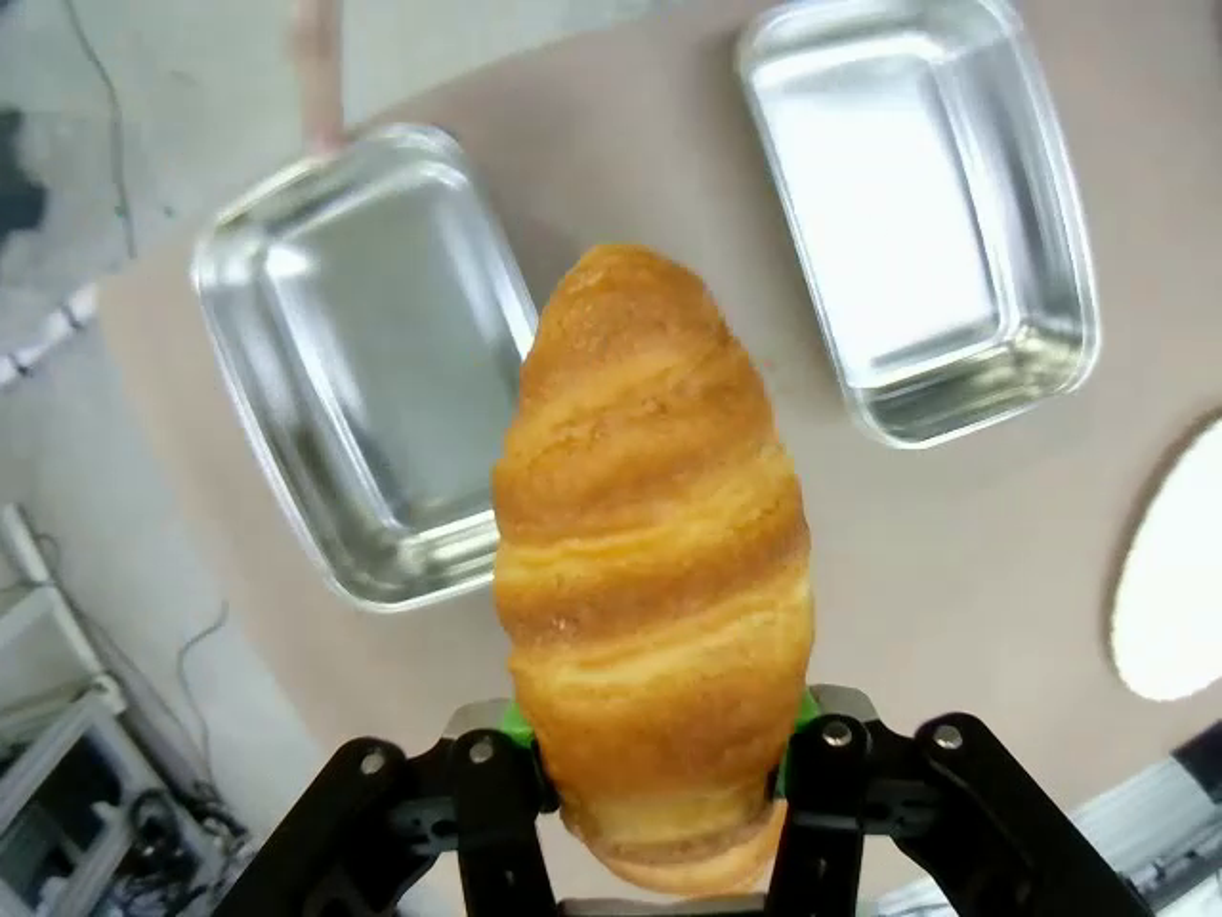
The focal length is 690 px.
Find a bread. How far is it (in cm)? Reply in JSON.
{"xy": [655, 610], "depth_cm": 10.0}
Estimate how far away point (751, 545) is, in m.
0.101
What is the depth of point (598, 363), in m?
0.103
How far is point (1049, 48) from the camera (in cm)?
25.8
